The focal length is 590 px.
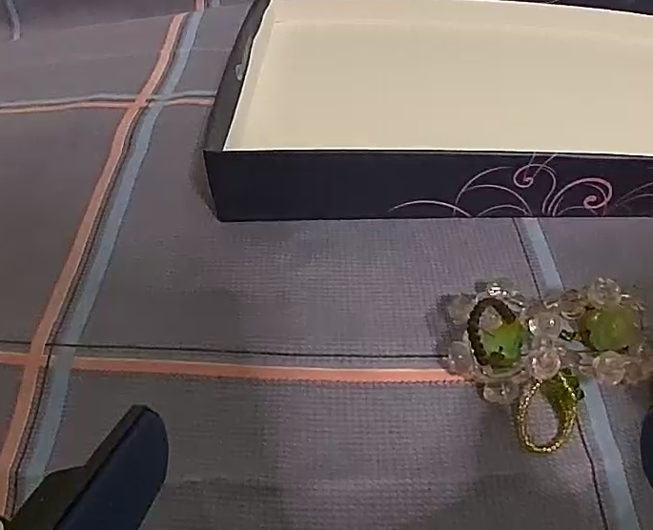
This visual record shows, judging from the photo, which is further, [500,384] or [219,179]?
[219,179]

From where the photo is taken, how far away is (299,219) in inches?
8.59

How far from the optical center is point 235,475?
0.148m

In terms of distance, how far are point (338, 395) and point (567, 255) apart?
3.93 inches

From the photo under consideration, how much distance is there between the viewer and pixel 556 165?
194 mm

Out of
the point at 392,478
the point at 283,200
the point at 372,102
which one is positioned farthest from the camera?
the point at 372,102

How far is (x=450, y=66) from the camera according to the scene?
296mm

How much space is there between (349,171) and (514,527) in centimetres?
12.7

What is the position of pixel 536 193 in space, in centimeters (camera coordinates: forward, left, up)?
(20.4, -7.7, 2.6)

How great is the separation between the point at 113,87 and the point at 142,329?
0.169m

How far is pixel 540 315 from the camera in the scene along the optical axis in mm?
169

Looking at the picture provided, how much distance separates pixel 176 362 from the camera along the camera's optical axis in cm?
17.5

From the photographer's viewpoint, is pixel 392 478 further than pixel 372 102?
No

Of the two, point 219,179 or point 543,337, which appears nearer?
point 543,337

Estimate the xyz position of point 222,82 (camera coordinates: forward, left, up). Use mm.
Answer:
(234, 45, 76)

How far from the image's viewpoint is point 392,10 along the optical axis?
33.1 centimetres

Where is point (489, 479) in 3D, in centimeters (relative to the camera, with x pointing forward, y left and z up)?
(14.4, -4.2, -5.8)

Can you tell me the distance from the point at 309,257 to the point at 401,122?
93mm

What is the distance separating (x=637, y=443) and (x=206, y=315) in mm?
139

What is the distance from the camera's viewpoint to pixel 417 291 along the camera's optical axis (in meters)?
0.192

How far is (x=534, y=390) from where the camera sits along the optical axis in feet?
0.523

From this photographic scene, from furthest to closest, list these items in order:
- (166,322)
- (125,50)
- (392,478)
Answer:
(125,50) → (166,322) → (392,478)

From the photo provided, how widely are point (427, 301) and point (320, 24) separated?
220 mm
